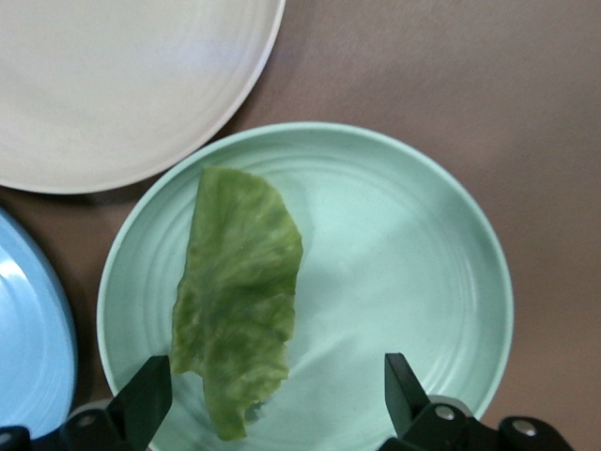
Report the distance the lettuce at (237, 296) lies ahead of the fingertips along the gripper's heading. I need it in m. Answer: 0.013 m.
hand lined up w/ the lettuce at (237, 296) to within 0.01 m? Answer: No.
